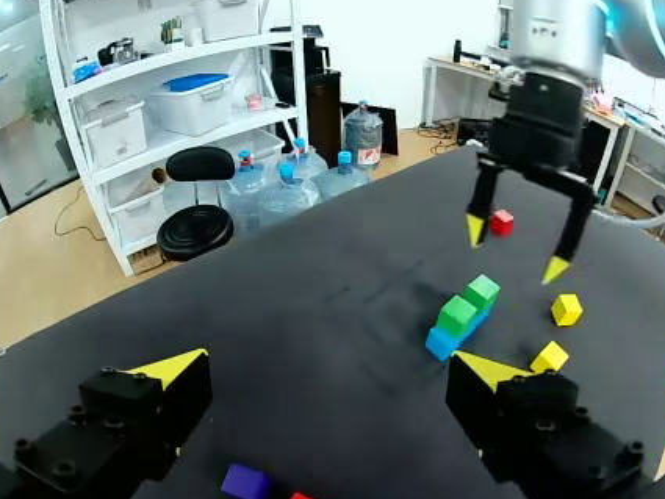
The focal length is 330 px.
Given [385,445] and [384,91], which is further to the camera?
[384,91]

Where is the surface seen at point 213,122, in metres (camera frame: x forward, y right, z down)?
(1.354, -0.542, -0.574)

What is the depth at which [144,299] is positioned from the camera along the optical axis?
408 millimetres

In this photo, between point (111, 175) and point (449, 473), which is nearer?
point (449, 473)

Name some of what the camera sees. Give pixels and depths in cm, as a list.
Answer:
- purple cube [243, 484]: 21.7 cm

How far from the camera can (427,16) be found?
2.117m

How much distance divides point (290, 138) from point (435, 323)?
5.247 feet

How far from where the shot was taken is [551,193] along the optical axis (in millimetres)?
629

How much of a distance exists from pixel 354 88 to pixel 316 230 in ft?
6.838

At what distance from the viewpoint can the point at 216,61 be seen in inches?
61.35

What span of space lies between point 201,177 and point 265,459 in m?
1.139

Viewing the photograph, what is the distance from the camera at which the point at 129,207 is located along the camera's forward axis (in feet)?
4.176

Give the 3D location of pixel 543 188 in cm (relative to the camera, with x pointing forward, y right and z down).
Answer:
(64.3, 49.2, -13.6)

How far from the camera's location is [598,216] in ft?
1.823

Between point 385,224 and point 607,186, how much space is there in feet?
8.463

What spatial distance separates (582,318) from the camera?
36.3cm

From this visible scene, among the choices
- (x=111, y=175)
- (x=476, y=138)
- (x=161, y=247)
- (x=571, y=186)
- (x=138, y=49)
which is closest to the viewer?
(x=571, y=186)

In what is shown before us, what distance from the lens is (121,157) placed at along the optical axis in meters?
1.175
